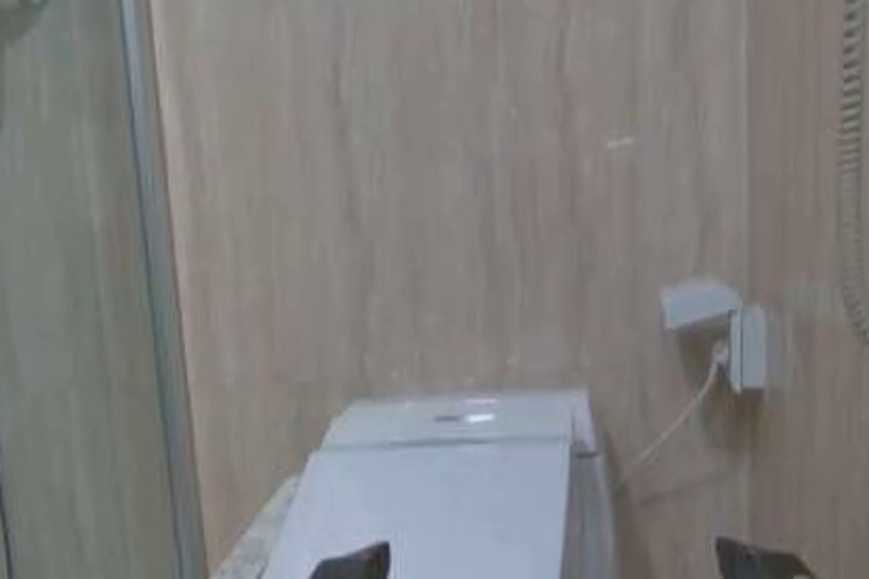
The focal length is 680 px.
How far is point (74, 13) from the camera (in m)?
1.114
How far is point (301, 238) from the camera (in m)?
1.263
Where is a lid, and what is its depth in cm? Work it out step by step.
Location: (461, 535)
Endpoints: (280, 537), (562, 537)
Size in pixels = 562 - 280 = 282 px
Real size ≈ 36.5 cm
Distance = focal length * real size / size in pixels = 680 * 36.5 / 282 = 88.0 cm
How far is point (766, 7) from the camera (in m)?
0.987
